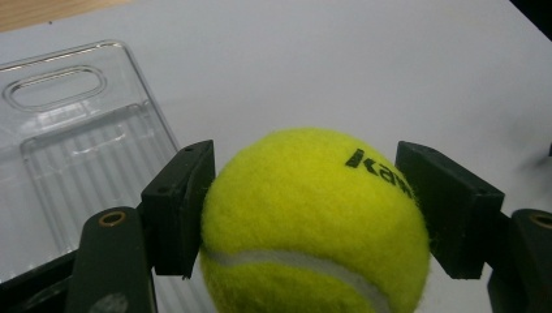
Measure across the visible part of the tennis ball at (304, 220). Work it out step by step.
Physical size ≈ 5.6 cm
Edges: (202, 220), (422, 220)
Apparent size = 422 - 202 = 220 px
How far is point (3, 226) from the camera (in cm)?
20.1
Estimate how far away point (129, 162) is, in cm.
23.4
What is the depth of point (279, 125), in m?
0.276
